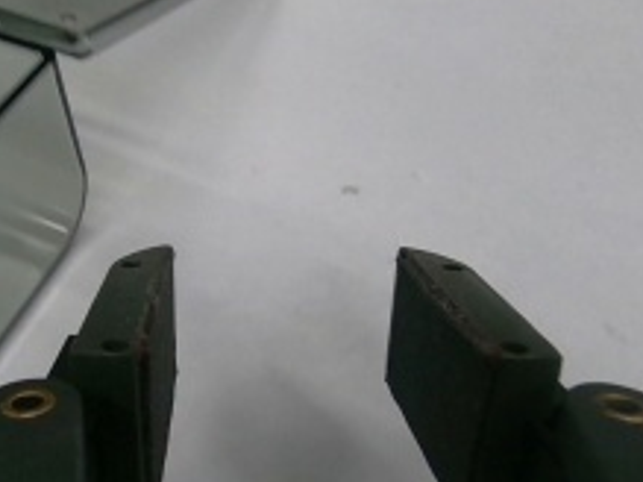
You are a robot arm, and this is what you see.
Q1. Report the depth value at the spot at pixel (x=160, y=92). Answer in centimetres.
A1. 16.6cm.

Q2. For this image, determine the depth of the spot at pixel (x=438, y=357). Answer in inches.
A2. 3.2in.

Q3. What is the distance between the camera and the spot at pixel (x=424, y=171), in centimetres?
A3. 15.8cm.

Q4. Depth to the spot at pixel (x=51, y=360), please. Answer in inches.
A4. 4.7in.

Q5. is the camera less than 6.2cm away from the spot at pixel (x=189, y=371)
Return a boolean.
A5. False

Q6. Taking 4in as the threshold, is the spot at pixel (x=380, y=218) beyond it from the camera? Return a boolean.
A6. True

